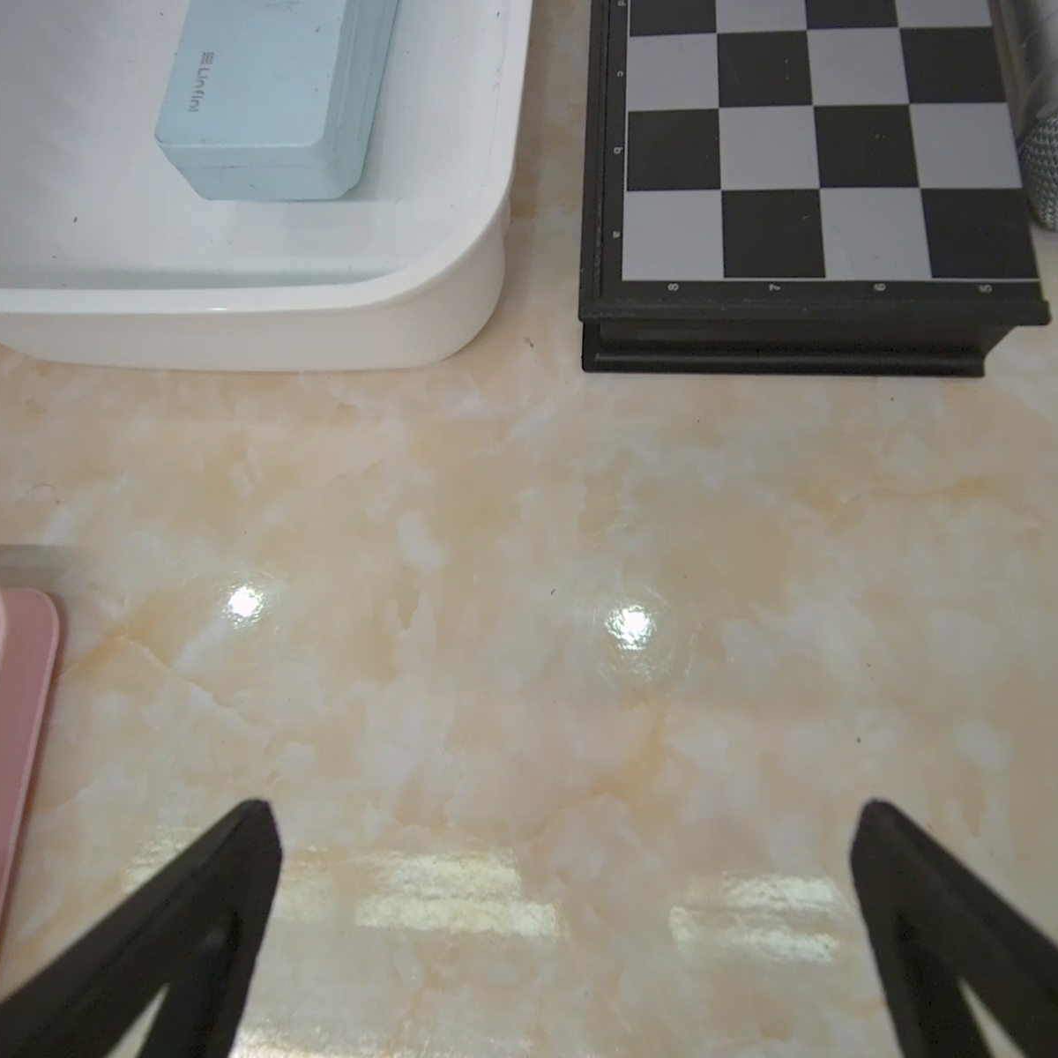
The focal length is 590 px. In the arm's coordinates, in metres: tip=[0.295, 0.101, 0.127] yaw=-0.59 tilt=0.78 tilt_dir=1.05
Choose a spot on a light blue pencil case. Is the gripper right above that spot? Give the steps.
Light blue pencil case: at (265, 119)
Going straight down, the gripper lands at: (592, 778)
Gap right in the picture ≈ -0.117 m
Gap up in the picture ≈ 0.211 m
Picture right, in the arm's axes = (cos(yaw), sin(yaw)) = (cos(-0.59), sin(-0.59)) = (0.831, -0.556)
Picture up, in the arm's axes = (-sin(yaw), cos(yaw)) = (0.556, 0.831)
Move = gap right × picture right + gap up × picture up = -0.117 × (0.831, -0.556) + 0.211 × (0.556, 0.831) = (0.020, 0.240) m
Goal = tip + move = (0.295, 0.101) + (0.020, 0.240) = (0.315, 0.341) m
Distance to move = √(0.020² + 0.240²) = 0.241 m
Lined up (within 0.02 m)? 0.241 ≥ 0.02, so no
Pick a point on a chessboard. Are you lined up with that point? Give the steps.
Chessboard: at (807, 211)
Going straight down, the gripper lands at: (592, 778)
Gap right in the picture ≈ 0.081 m
Gap up in the picture ≈ 0.184 m
Picture right, in the arm's axes = (cos(yaw), sin(yaw)) = (cos(-0.59), sin(-0.59)) = (0.831, -0.556)
Picture up, in the arm's axes = (-sin(yaw), cos(yaw)) = (0.556, 0.831)
Move = gap right × picture right + gap up × picture up = 0.081 × (0.831, -0.556) + 0.184 × (0.556, 0.831) = (0.170, 0.108) m
Goal = tip + move = (0.295, 0.101) + (0.170, 0.108) = (0.465, 0.209) m
Distance to move = √(0.170² + 0.108²) = 0.201 m
Lined up (within 0.02 m)? 0.201 ≥ 0.02, so no
